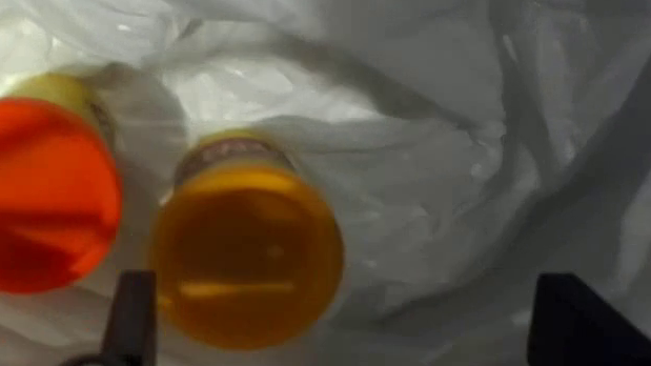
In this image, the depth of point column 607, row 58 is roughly 220 millimeters.
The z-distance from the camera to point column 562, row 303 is 158 millimeters.
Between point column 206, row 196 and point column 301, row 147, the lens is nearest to point column 206, row 196.
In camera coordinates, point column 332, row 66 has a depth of 219 millimeters.
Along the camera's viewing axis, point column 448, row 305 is 242 millimeters out.
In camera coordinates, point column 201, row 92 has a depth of 216 millimeters.
